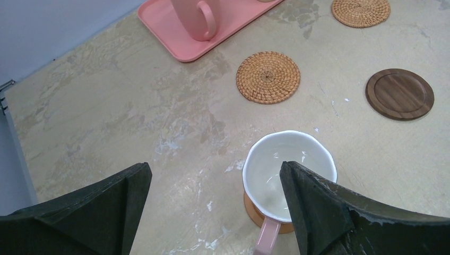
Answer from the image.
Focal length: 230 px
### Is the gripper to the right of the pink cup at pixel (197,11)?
Yes

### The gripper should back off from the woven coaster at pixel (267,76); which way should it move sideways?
left

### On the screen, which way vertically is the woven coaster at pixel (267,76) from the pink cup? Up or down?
down

